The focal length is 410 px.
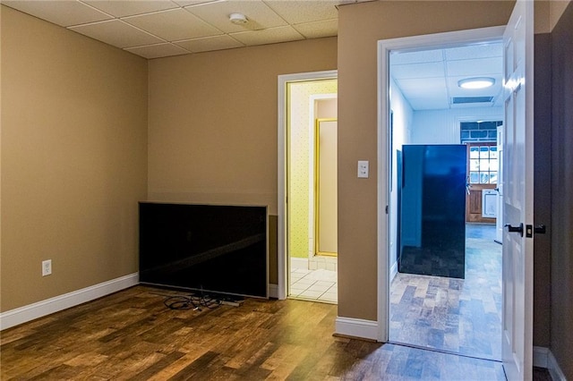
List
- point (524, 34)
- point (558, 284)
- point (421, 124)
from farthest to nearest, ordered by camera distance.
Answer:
1. point (421, 124)
2. point (558, 284)
3. point (524, 34)

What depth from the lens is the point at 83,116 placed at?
3.67m

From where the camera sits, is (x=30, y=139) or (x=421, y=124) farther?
(x=421, y=124)

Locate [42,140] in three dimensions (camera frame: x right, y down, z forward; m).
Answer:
(-1.94, -0.40, 3.30)

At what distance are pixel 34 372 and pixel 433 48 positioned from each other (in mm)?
3185

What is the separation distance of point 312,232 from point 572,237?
3352 mm

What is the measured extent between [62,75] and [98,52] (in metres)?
0.49

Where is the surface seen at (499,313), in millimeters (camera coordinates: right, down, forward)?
(1805, 1045, 3514)

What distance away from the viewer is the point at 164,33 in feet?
11.7

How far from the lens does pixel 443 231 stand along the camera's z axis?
16.1 feet

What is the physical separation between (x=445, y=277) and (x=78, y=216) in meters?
3.94

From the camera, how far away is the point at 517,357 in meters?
2.06

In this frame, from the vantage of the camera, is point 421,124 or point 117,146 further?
point 421,124

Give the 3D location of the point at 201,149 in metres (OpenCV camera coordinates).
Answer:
(-0.86, -0.41, 4.20)

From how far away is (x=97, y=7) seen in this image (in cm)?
302

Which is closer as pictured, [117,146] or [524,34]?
[524,34]

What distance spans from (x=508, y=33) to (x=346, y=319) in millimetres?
2082

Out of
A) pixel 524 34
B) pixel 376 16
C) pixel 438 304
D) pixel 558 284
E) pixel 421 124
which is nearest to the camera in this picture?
pixel 524 34

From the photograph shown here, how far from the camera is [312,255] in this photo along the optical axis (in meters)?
5.21

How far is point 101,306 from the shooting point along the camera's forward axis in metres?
3.60

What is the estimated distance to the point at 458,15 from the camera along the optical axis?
265 cm

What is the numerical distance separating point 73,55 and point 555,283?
13.0 ft

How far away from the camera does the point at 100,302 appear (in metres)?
3.70
